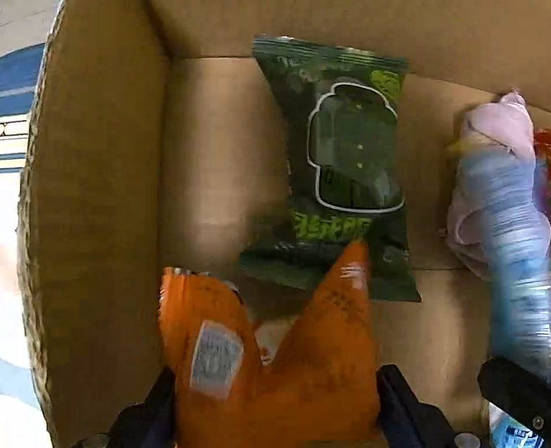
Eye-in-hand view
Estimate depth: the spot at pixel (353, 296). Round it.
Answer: Depth: 0.10 meters.
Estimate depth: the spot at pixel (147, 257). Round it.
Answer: Depth: 0.16 meters.
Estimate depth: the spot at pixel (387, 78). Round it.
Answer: Depth: 0.16 meters.
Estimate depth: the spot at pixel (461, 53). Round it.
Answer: Depth: 0.16 meters.
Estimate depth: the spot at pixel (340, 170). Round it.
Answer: Depth: 0.14 meters.
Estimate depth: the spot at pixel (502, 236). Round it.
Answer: Depth: 0.15 meters.
